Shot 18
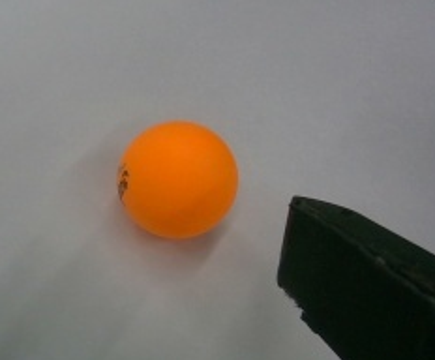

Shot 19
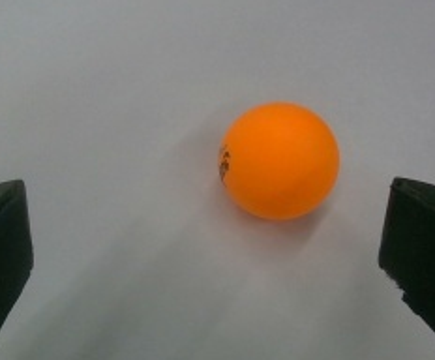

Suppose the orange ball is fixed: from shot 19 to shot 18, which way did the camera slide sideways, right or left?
Right
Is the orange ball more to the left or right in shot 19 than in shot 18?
Right
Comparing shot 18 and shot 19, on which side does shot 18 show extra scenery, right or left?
Right
